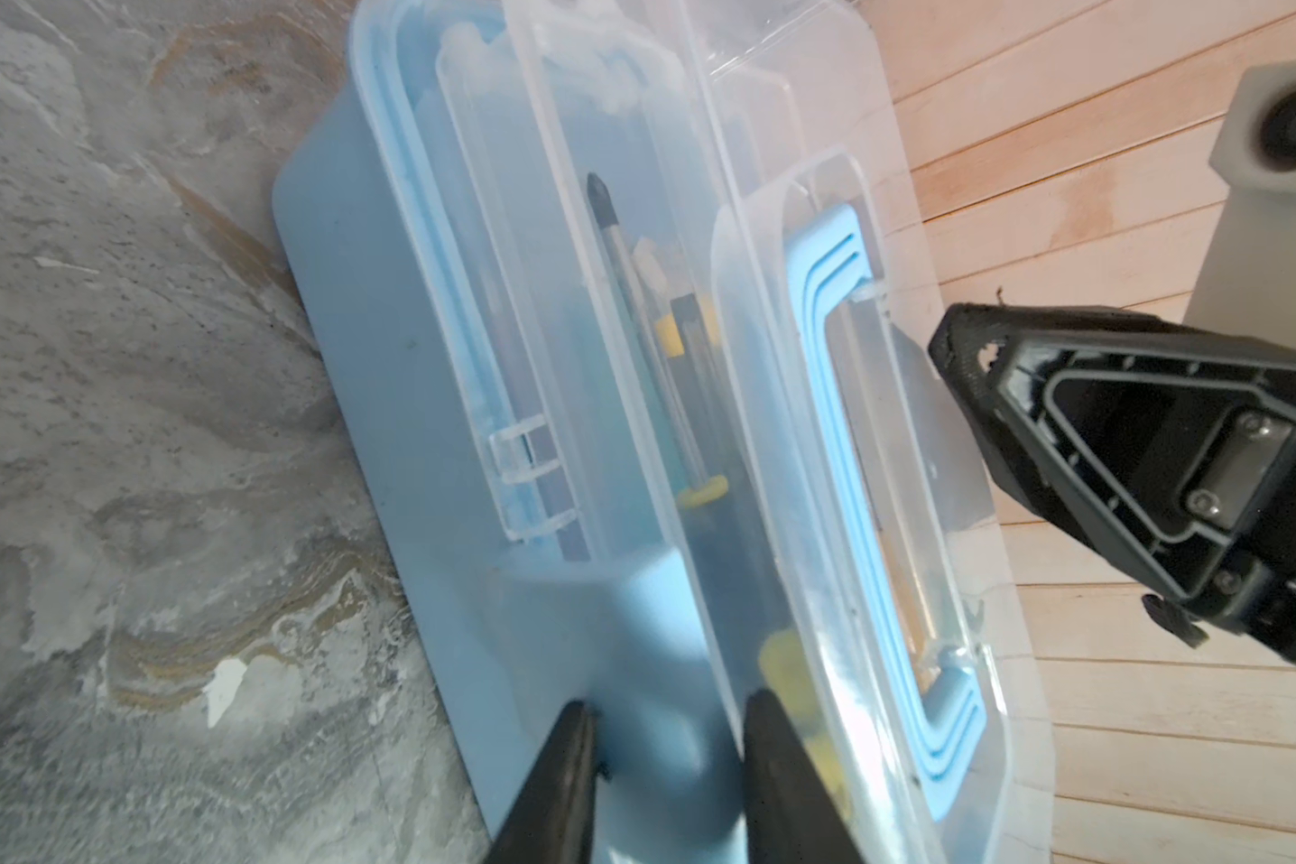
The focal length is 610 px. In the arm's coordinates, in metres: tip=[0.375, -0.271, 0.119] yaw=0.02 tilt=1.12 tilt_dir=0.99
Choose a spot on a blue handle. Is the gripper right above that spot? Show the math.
Blue handle: at (826, 253)
Where the gripper would land: (661, 733)
Gap right in the picture ~ 0.030 m
Gap up in the picture ~ 0.086 m
Picture right, in the arm's axes = (cos(yaw), sin(yaw)) = (cos(0.02), sin(0.02)) = (1.000, 0.020)
Picture up, in the arm's axes = (-sin(yaw), cos(yaw)) = (-0.020, 1.000)
Move = gap right * picture right + gap up * picture up = 0.030 * (1.000, 0.020) + 0.086 * (-0.020, 1.000) = (0.028, 0.087) m
New position = tip + move = (0.375, -0.271) + (0.028, 0.087) = (0.403, -0.184) m
Length of the move = sqrt(0.028**2 + 0.087**2) = 0.091 m
Lined up (within 0.02 m)? 0.091 >= 0.02, so no
